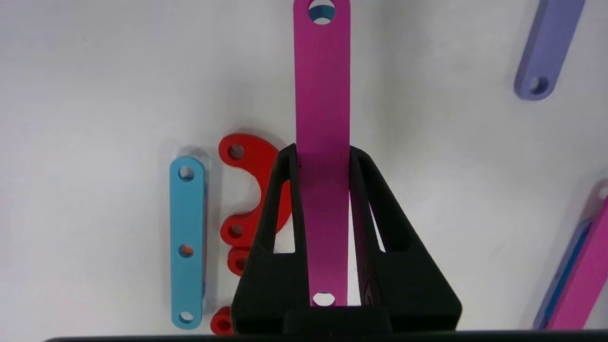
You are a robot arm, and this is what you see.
Determine whether the pink bar @ (x=322, y=94) or pixel (x=80, y=302) is closer to the camera. The pink bar @ (x=322, y=94).
What distance is there between pixel (x=450, y=204) and the pink bar @ (x=322, y=94)? 12.6cm.
depth from camera for pixel (x=466, y=195) 18.9cm.
Can you measure pixel (x=228, y=132) to pixel (x=168, y=77)? 4.5cm.
How far is pixel (x=450, y=204) from me, looking through this camera? 19.0cm.
the depth at pixel (x=200, y=224)? 18.5cm.
does the camera sit more than 7cm from pixel (x=593, y=106) Yes.
